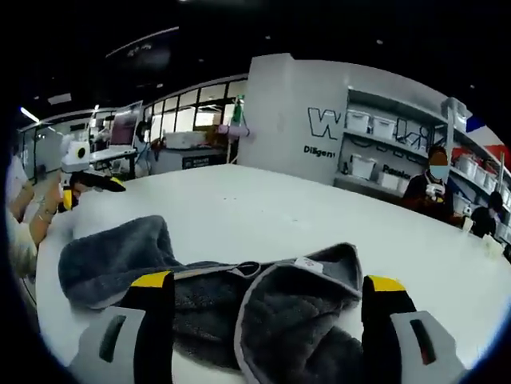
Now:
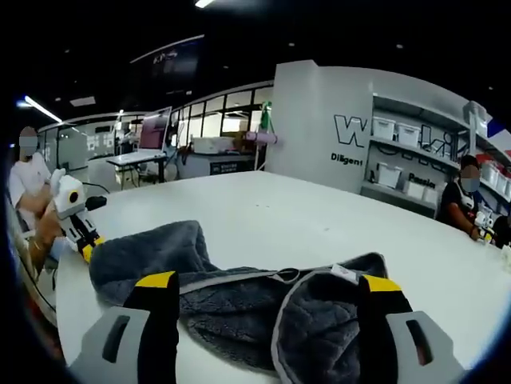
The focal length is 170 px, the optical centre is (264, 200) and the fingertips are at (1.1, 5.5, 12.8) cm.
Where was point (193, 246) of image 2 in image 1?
[155, 242]
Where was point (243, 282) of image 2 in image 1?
[202, 277]
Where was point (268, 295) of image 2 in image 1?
[229, 290]
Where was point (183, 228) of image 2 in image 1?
[146, 224]
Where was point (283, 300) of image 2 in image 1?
[244, 295]
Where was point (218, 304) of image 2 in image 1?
[177, 301]
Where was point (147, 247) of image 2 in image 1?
[111, 245]
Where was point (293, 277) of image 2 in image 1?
[253, 271]
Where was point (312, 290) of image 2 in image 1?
[276, 284]
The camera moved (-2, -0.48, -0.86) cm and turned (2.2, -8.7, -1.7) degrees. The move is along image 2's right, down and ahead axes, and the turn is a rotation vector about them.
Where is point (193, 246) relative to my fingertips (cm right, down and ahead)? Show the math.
Match in image 1: (155, 242)
Lens distortion: too large to triangulate
Depth ≈ 21.0 cm
Right of the camera ≈ -9.6 cm
Down from the camera ≈ 6.3 cm
From the fingertips = (right, down, depth) - fingertips = (-9.6, 6.3, 21.0) - (1.1, 5.5, 12.8) = (-10.7, 0.8, 8.2) cm
Between the fingers? no
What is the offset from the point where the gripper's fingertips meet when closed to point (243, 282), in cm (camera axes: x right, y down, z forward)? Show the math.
Match in image 1: (202, 277)
Lens distortion: too large to triangulate
Depth ≈ 16.4 cm
Right of the camera ≈ -2.3 cm
Down from the camera ≈ 8.6 cm
From the fingertips = (right, down, depth) - fingertips = (-2.3, 8.6, 16.4) - (1.1, 5.5, 12.8) = (-3.4, 3.1, 3.6) cm
Between the fingers? no
